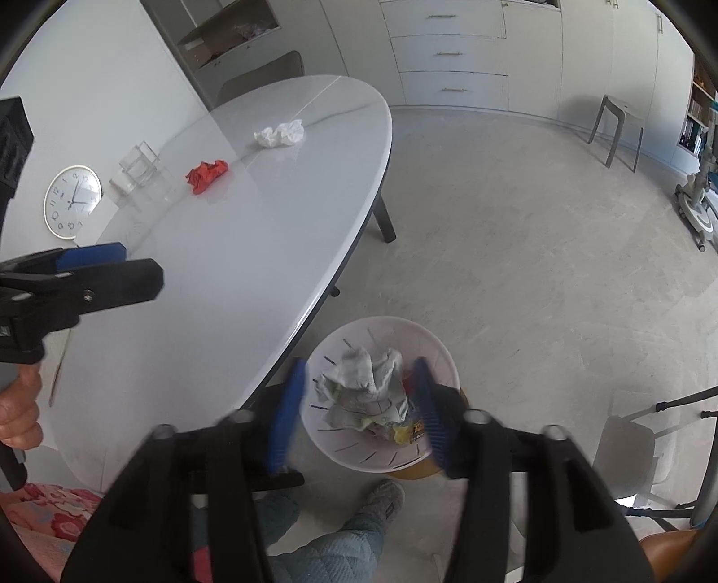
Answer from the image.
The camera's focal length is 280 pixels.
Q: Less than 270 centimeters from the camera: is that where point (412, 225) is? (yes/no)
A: yes
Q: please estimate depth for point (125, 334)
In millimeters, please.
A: 303 millimeters
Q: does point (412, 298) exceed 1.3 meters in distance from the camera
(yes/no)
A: no
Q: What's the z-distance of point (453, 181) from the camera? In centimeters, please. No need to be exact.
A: 128 centimeters
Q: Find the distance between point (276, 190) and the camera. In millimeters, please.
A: 333 millimeters
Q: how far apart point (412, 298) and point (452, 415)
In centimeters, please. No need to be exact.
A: 98 centimeters
